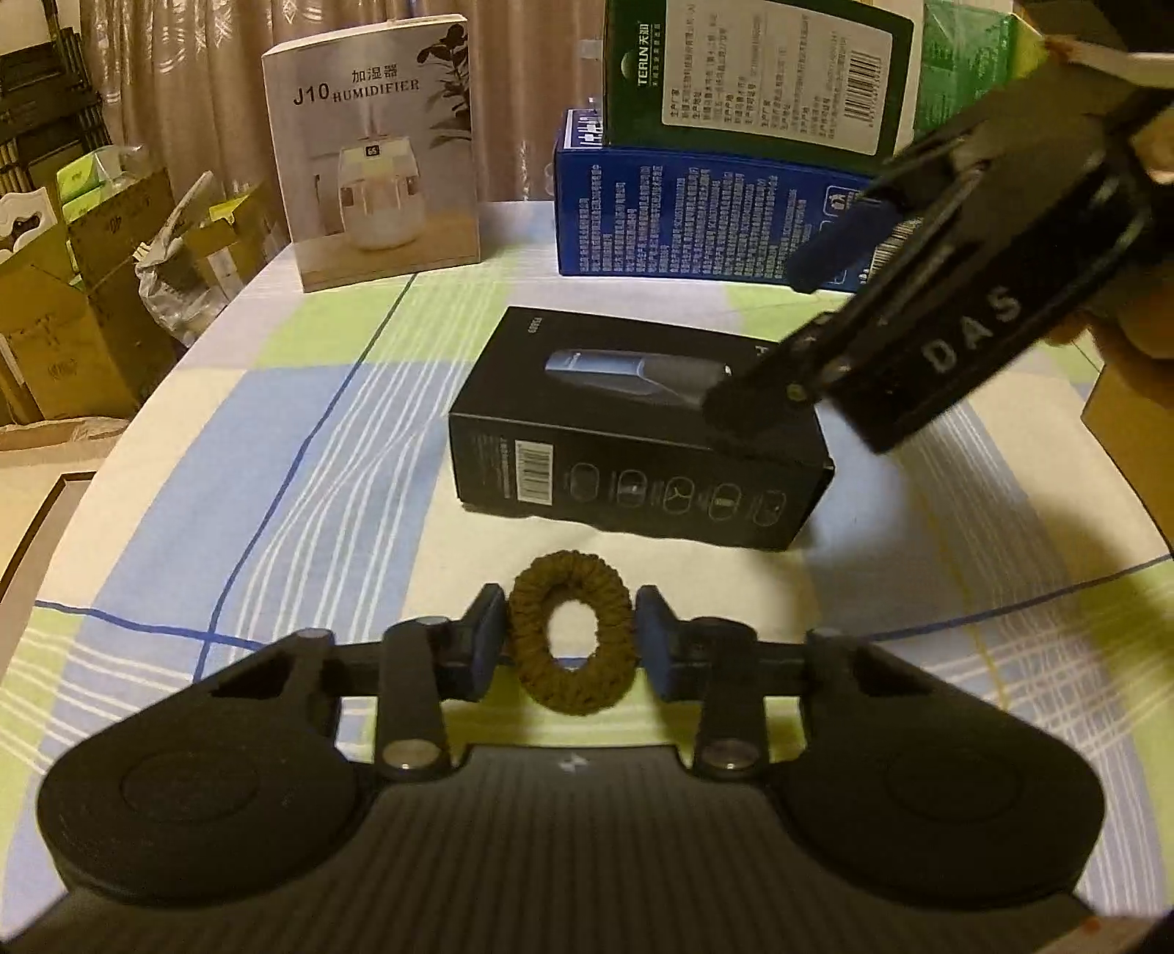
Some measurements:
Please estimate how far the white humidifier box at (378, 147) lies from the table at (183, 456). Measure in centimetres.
about 22.2 centimetres

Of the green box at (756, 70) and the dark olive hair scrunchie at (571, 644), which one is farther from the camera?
the green box

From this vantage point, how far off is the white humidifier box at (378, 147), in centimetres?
about 29.4 centimetres

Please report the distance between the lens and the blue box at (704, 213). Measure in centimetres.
about 32.3 centimetres

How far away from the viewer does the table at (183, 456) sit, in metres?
about 0.228 metres

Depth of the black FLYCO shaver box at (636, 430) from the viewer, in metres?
about 0.174 metres

